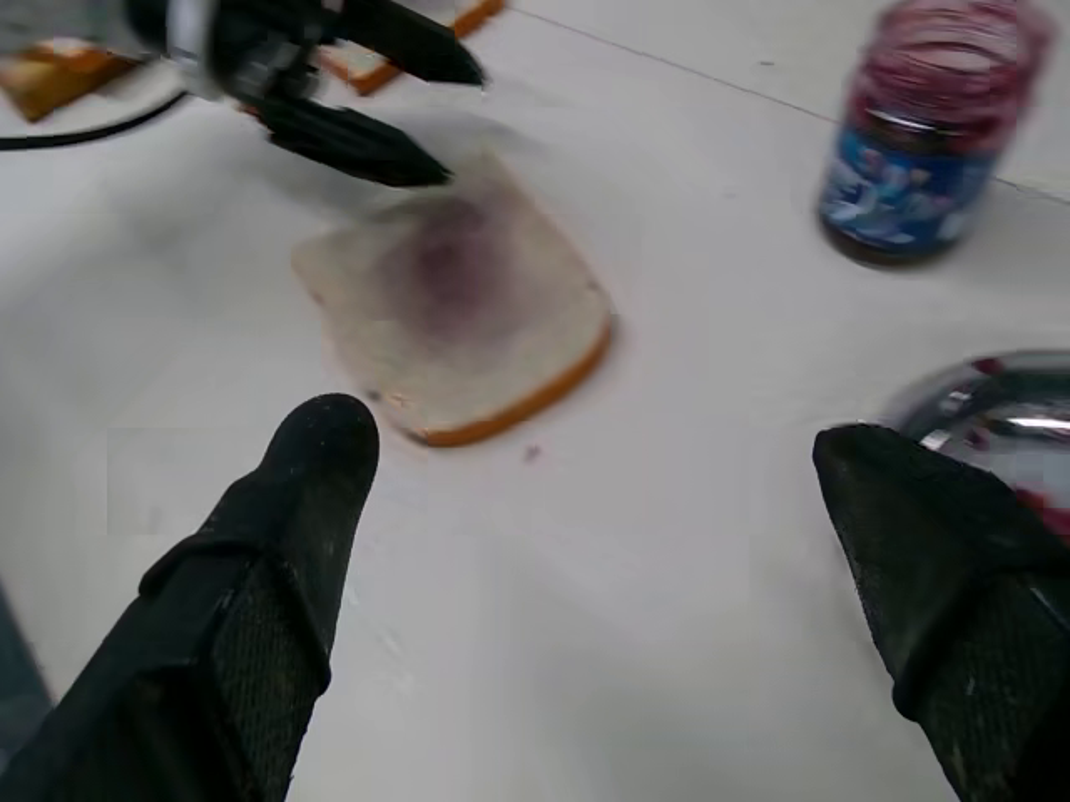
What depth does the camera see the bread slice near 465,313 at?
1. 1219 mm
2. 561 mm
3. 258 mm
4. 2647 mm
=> 3
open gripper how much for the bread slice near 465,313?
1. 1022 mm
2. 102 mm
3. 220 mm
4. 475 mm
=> 2
